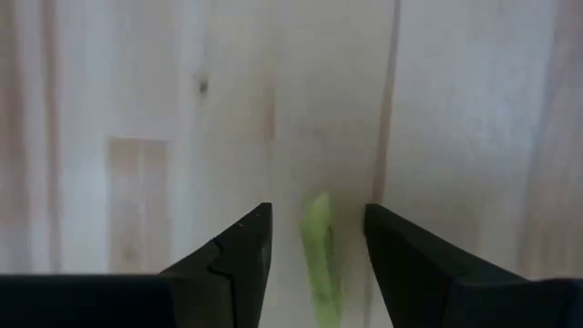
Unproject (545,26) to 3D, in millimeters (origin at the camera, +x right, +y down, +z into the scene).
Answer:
(75, -41, 86)

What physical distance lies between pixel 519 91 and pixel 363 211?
0.062m

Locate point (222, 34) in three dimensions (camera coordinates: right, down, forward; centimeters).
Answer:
(-2.8, -5.3, 11.9)

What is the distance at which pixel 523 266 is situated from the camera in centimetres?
9.4

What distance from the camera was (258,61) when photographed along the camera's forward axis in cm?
11.5

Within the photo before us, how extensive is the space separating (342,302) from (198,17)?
129mm

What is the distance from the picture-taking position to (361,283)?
4.38 inches

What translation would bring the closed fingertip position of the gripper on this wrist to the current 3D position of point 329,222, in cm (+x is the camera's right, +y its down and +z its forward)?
(0.4, 0.3, 0.3)

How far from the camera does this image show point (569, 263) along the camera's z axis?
0.090 metres

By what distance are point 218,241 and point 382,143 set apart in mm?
65

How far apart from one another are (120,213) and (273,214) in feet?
0.270

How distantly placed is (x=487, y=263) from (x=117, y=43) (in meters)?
0.163

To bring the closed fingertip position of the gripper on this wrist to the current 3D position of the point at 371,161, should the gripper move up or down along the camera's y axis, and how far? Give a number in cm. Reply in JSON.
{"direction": "up", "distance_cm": 2.0}

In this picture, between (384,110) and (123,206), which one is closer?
(384,110)

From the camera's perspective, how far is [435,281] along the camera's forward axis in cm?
6.3

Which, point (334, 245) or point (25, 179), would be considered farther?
point (25, 179)

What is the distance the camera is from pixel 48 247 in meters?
0.166

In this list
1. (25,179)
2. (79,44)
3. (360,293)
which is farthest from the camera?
(25,179)

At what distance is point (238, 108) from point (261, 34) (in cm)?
3.0

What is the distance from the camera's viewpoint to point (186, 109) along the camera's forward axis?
12.8cm

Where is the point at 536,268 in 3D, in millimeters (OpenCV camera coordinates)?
(78, 33, 93)

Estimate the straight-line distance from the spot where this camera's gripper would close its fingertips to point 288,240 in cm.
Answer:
1.9

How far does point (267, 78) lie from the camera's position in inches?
4.52

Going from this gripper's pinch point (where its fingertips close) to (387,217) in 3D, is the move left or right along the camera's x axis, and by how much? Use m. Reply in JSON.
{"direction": "right", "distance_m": 0.019}

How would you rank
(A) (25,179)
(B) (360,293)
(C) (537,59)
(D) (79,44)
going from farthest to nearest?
1. (A) (25,179)
2. (D) (79,44)
3. (B) (360,293)
4. (C) (537,59)

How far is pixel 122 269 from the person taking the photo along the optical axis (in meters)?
0.150

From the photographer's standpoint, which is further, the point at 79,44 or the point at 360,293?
the point at 79,44
